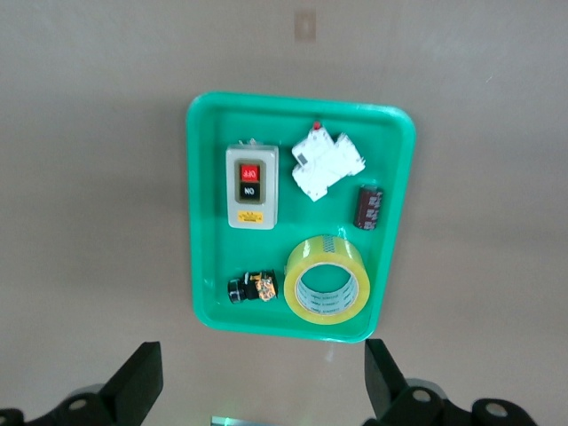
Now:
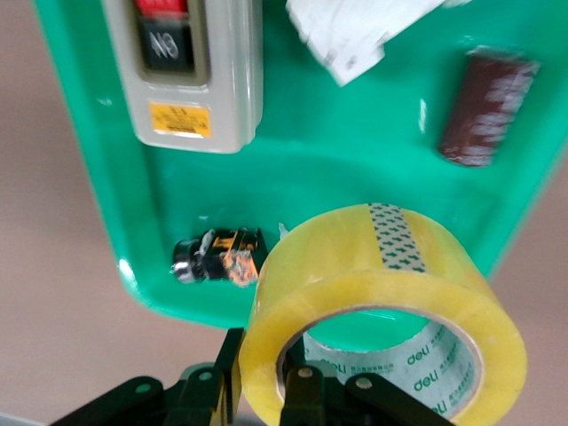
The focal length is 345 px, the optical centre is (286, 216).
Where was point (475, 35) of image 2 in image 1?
[361, 181]
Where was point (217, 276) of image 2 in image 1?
[252, 297]
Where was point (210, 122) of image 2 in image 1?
[263, 217]
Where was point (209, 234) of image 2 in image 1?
[247, 274]
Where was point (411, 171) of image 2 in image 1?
[345, 234]
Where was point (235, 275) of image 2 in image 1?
[262, 294]
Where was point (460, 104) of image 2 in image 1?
[359, 206]
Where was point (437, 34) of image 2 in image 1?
[347, 180]
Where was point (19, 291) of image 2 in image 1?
[98, 334]
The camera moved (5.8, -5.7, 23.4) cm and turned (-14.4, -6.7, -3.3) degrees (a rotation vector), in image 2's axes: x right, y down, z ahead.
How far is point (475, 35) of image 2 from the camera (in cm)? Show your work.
Same point in image 1: (361, 181)
Lens distortion: small
With the camera's turn undone = (361, 181) rotated by (14.4, 6.7, 3.3) degrees = (415, 92)
Disparity in x = 415 − 475 = -60 px
Pixels from centre = 415 − 286 = 129 px
Depth = (focal length × move right − pixels from centre × move ahead) / disparity = (345 × 5.8 − 129 × 23.4) / (-60) = (2001 − 3018.6) / (-60) = -1017.6 / (-60) = 17.0 cm
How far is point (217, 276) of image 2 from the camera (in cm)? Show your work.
Same point in image 1: (252, 297)
Lens distortion: small
With the camera's turn undone = (252, 297) rotated by (14.4, 6.7, 3.3) degrees = (291, 208)
Disparity in x = 291 − 217 = 74 px
Pixels from centre = 291 − 286 = 5 px
Depth = (focal length × move right − pixels from centre × move ahead) / disparity = (345 × 5.8 − 5 × 23.4) / 74 = (2001 − 117) / 74 = 1884 / 74 = 25.5 cm
